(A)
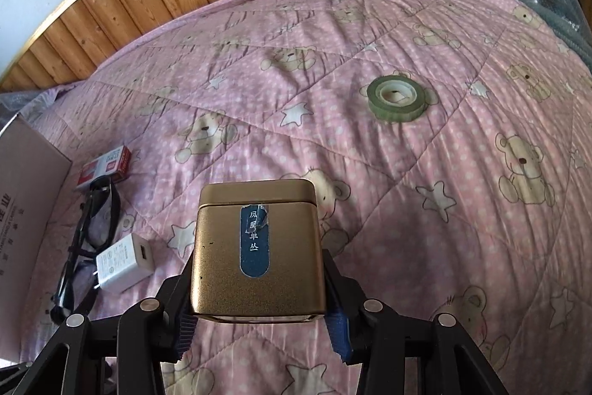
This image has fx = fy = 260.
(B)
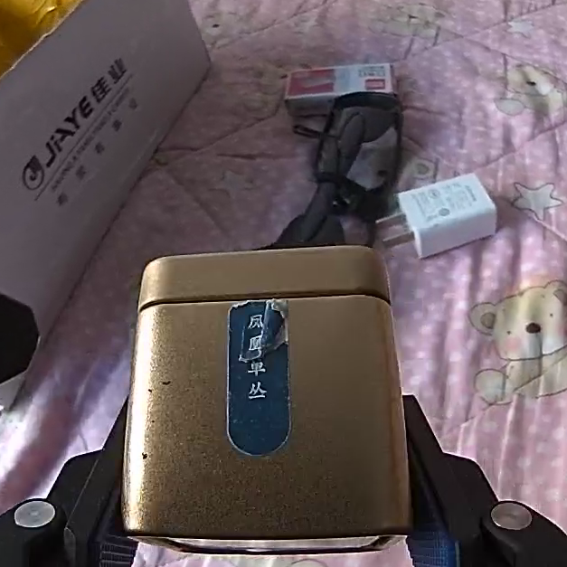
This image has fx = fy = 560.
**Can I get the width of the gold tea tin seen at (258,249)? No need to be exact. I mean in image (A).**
I'd estimate 2 inches.

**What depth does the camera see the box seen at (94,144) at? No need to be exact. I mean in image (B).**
12 inches.

